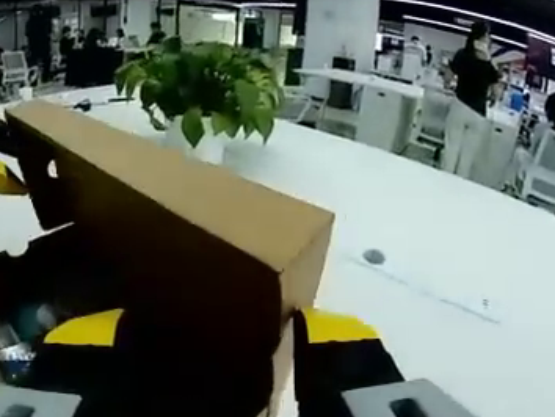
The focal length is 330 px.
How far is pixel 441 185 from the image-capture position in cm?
83.3

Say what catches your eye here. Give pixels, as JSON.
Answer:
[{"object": "brown shoe box", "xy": [176, 268]}, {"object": "white desk", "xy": [489, 315]}]

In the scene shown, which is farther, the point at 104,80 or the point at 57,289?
the point at 104,80

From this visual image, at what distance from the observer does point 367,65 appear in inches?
203.82

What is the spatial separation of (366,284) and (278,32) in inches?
238.92

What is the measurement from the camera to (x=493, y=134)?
2.290 metres

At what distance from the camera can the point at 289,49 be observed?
537.8 centimetres

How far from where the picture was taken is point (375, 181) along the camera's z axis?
80.9 centimetres

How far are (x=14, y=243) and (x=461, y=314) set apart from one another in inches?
26.91

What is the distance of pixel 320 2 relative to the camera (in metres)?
4.943

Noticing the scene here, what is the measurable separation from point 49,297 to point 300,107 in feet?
9.710

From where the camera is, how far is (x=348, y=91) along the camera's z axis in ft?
15.618

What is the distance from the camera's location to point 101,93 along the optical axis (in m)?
1.396

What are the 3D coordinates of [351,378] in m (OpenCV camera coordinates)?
(0.020, 0.042, 0.074)

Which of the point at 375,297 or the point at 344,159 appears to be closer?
the point at 375,297

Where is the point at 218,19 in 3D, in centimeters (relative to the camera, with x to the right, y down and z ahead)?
(-99.2, -355.6, 544.7)

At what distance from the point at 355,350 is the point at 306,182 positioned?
668 millimetres

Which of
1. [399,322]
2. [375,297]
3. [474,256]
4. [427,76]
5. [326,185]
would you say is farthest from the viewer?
[427,76]
